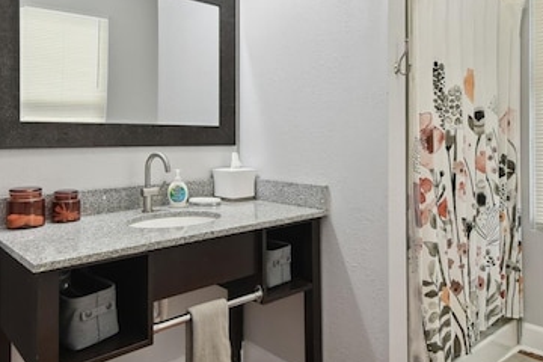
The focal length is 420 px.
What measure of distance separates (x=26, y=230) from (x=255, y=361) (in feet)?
4.13

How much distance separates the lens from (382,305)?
159cm

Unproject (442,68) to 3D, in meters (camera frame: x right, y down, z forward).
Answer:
(0.71, -0.48, 1.80)

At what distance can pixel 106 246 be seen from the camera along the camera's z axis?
116cm

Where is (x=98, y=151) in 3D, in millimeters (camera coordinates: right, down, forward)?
(-703, -122, 1664)

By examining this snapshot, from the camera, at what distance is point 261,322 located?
209cm

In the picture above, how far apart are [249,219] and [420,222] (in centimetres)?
66

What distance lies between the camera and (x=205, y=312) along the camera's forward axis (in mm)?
1428

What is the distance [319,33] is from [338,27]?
10 centimetres

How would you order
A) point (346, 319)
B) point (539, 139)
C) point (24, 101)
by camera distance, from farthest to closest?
point (539, 139) > point (346, 319) > point (24, 101)

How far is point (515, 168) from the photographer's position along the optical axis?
93.3 inches

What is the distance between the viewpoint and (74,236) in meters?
1.30

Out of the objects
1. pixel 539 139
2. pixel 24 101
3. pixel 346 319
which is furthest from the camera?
pixel 539 139

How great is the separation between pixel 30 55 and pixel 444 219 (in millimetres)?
1723

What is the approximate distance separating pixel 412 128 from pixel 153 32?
1153 millimetres

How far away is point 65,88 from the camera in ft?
5.08

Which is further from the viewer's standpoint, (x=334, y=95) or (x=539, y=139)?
(x=539, y=139)

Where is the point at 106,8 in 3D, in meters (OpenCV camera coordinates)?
(-0.67, -0.70, 1.63)

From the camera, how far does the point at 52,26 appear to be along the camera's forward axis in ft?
4.90

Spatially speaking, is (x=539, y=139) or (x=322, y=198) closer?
(x=322, y=198)

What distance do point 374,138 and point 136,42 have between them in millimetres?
1058

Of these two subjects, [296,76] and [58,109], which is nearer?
[58,109]

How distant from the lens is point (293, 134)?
6.07 ft
